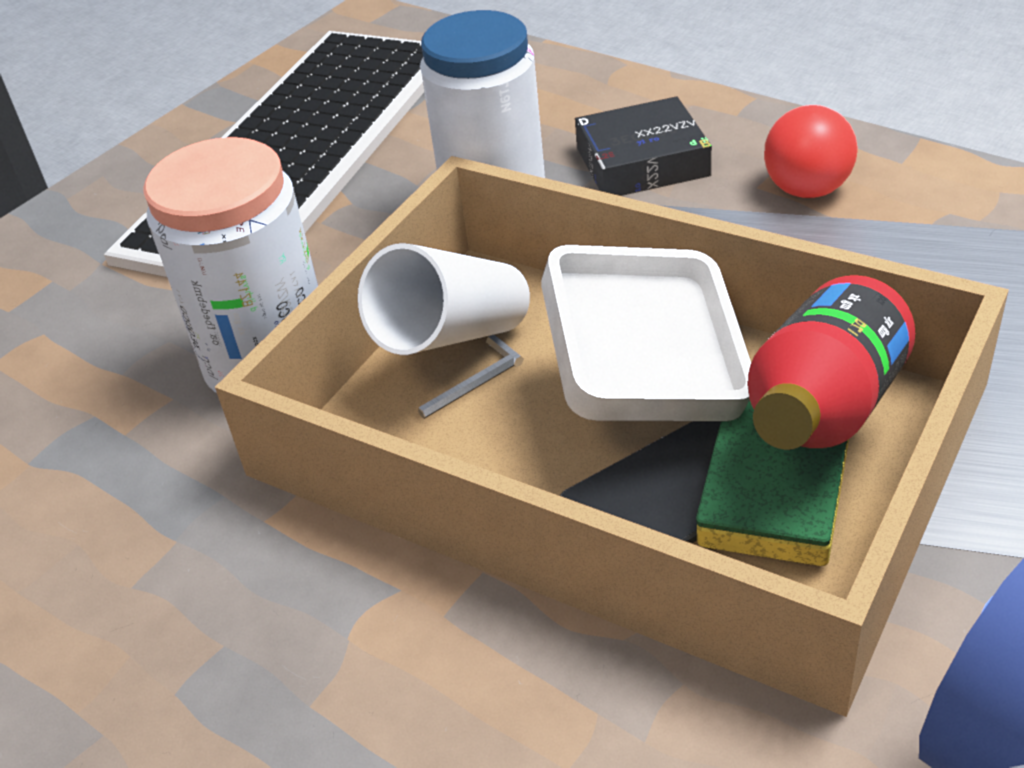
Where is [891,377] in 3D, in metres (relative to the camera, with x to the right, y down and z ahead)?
(0.203, -0.003, 0.658)

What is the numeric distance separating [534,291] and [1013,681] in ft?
2.018

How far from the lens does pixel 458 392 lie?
2.578ft

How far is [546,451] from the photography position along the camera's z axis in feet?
2.456

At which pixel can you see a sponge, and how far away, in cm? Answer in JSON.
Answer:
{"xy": [770, 496], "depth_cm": 66.8}

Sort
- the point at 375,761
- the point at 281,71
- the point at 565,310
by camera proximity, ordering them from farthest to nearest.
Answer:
the point at 281,71 > the point at 565,310 > the point at 375,761

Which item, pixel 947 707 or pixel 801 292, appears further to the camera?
pixel 801 292

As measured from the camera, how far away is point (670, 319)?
74.4 centimetres

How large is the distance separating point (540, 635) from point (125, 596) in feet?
0.787

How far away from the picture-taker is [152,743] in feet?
2.064

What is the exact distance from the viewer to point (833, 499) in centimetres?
66.0

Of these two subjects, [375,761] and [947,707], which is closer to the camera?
[947,707]

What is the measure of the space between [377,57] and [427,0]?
6.578 feet

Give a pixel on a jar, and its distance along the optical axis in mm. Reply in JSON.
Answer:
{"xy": [228, 246], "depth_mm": 720}

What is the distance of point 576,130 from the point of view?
0.983 metres

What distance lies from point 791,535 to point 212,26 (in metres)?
2.696

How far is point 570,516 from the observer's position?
615 millimetres

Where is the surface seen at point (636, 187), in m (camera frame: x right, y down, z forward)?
(0.095, -0.150, 0.941)

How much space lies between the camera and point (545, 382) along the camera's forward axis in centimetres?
79.4
